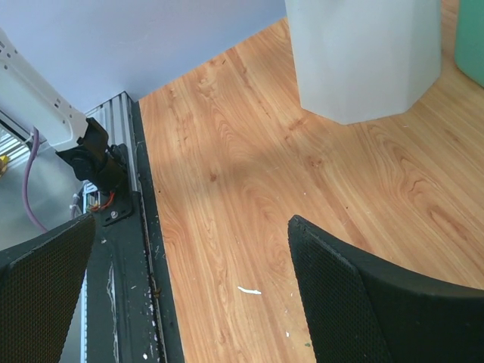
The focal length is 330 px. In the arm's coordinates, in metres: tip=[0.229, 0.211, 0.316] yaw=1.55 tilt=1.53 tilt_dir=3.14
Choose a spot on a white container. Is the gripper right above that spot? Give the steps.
White container: pixel (365, 41)
Where the gripper would land: (297, 346)
Error right in the picture ≈ 0.161 m
Error up in the picture ≈ 0.306 m
Picture right, in the arm's axes = (cos(yaw), sin(yaw)) = (cos(1.55), sin(1.55)) = (0.021, 1.000)
Picture up, in the arm's axes = (-sin(yaw), cos(yaw)) = (-1.000, 0.021)
Move = error right × picture right + error up × picture up = 0.161 × (0.021, 1.000) + 0.306 × (-1.000, 0.021) = (-0.303, 0.167) m
Target = tip + move = (0.229, 0.211) + (-0.303, 0.167) = (-0.074, 0.378) m
Length of the move = √((-0.303)² + 0.167²) = 0.346 m
Lined up (within 0.02 m)? 0.346 ≥ 0.02, so no
